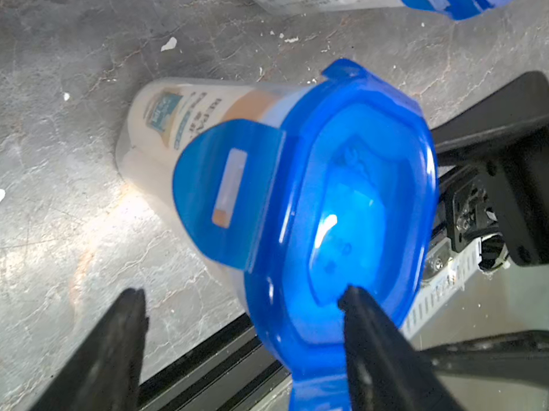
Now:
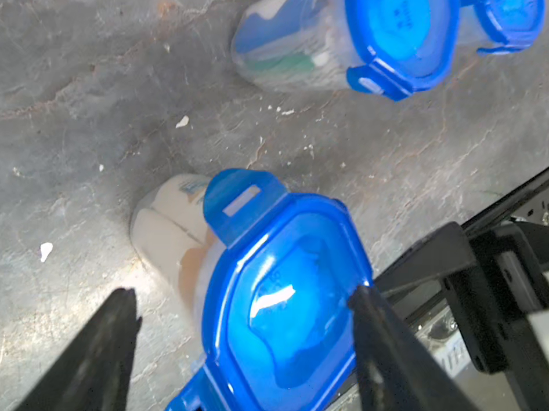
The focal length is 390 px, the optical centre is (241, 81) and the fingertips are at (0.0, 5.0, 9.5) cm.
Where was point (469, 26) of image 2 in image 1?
out of view
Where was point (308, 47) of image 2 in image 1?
out of view
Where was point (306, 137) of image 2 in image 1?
[310, 70]
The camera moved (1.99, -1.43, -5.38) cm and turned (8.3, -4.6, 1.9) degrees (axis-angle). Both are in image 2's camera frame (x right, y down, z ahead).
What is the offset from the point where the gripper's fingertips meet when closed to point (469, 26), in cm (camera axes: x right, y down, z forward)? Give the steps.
Match in image 1: out of view, so can't triangulate
Estimated depth ≈ 26.0 cm
Right of the camera ≈ 15.2 cm
Down from the camera ≈ -3.4 cm
From the fingertips = (right, down, depth) - fingertips = (15.2, -3.4, 26.0) - (0.0, 5.0, 9.5) = (15.2, -8.4, 16.5) cm
Between the fingers? no
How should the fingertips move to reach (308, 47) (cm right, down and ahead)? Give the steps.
Match in image 1: out of view, so can't triangulate
Estimated depth ≈ 23.2 cm
Right of the camera = (x - centre x) · depth / focal length = (308 - 241) · 23.2 / 390 = 4.0 cm
Down from the camera = (y - centre y) · depth / focal length = (47 - 81) · 23.2 / 390 = -2.0 cm
From the fingertips = (right, down, depth) - fingertips = (4.0, -2.0, 23.2) - (0.0, 5.0, 9.5) = (4.0, -7.0, 13.7) cm
Between the fingers? no
